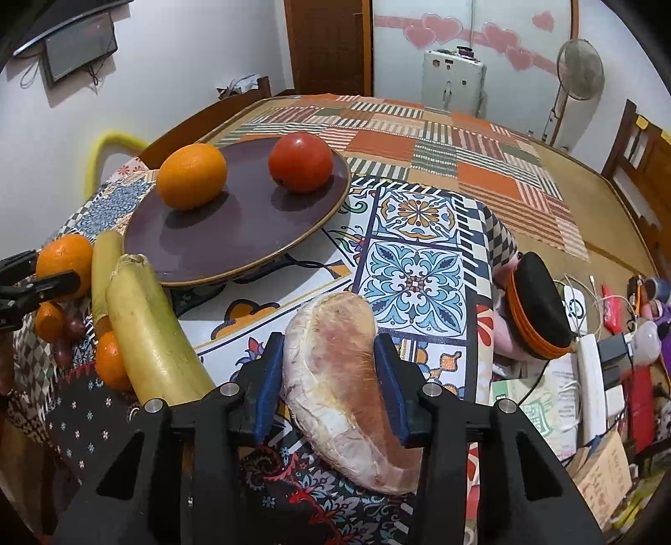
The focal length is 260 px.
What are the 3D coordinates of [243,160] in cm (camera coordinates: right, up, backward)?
(-8.6, 12.0, -23.5)

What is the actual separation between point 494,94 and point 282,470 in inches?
84.74

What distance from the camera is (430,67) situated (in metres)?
1.052

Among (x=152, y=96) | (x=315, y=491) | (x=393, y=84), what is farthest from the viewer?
(x=393, y=84)

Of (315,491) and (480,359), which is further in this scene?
(480,359)

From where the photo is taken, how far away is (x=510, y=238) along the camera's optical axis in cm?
24.7

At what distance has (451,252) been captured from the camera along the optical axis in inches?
6.36

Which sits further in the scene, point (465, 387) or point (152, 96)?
point (152, 96)

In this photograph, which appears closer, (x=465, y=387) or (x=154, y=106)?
(x=465, y=387)

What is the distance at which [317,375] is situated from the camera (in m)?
0.095

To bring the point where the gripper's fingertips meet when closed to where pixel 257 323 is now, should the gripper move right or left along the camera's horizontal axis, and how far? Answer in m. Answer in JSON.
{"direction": "left", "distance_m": 0.041}

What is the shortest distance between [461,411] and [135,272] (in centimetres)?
14.7

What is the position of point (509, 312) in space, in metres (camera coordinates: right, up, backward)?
(0.241, -0.045, -0.281)

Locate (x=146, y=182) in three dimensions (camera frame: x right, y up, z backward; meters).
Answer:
(-0.255, 0.134, -0.281)

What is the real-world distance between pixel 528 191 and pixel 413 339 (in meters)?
0.690

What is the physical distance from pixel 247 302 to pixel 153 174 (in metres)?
0.302

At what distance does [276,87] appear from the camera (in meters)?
2.110

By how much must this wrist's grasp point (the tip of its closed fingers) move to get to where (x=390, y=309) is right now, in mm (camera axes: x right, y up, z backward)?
(33, 19, -11)

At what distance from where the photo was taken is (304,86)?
2.195m

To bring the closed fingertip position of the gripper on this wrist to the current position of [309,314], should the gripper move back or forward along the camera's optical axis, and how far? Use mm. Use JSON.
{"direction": "back", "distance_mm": 18}

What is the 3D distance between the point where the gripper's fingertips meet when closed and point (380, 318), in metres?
0.032

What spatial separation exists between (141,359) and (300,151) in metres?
0.155

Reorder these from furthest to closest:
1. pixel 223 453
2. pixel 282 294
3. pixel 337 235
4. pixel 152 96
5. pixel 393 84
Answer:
pixel 393 84
pixel 152 96
pixel 337 235
pixel 282 294
pixel 223 453

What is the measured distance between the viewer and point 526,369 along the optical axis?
0.860 feet

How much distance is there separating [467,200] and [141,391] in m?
0.258

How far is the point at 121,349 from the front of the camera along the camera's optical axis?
0.086 meters

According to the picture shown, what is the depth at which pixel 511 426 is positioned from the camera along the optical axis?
0.052 metres
